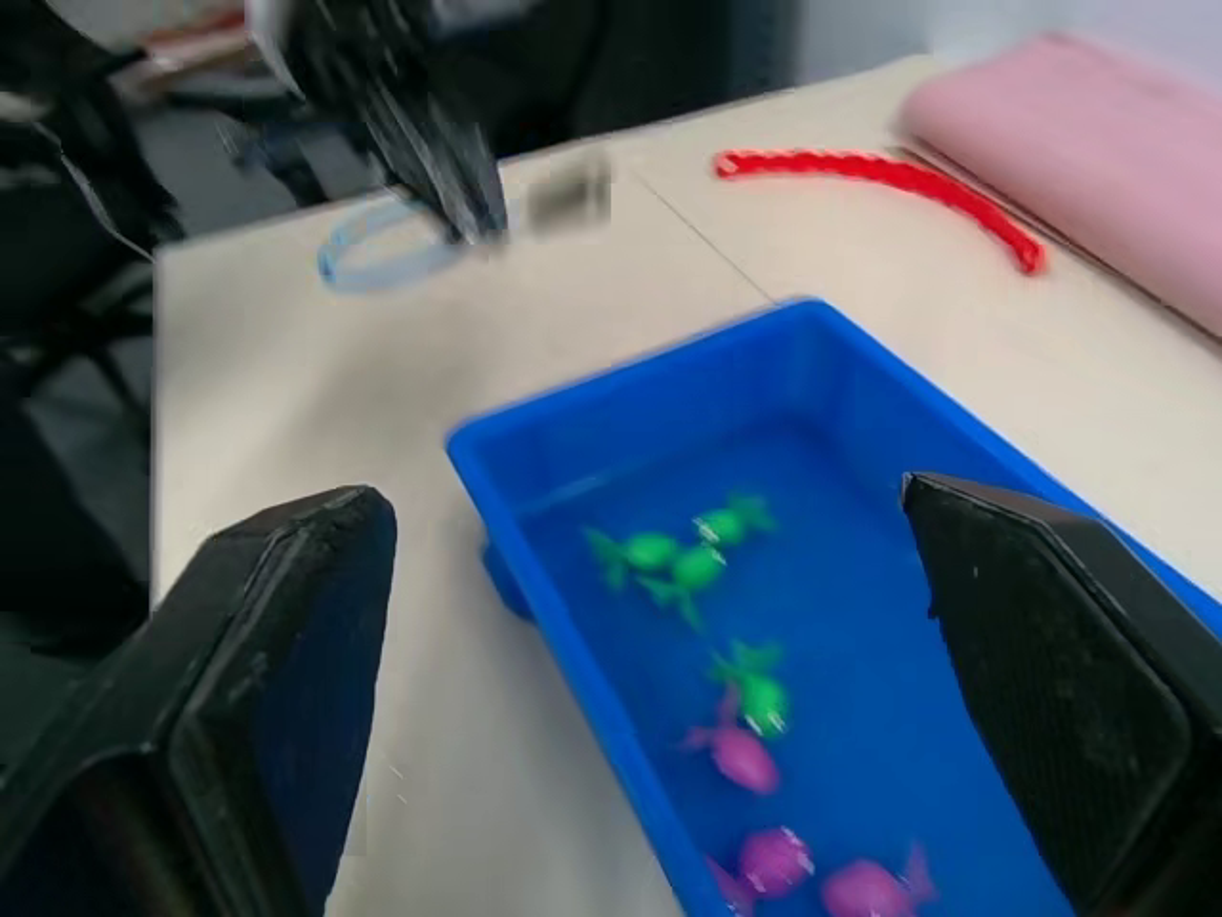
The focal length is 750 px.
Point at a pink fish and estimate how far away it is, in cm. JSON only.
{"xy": [745, 763], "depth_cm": 24.5}
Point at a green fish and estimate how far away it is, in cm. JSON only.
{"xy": [760, 696], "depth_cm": 26.4}
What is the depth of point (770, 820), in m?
0.241
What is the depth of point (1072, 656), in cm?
6.6
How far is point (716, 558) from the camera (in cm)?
31.4
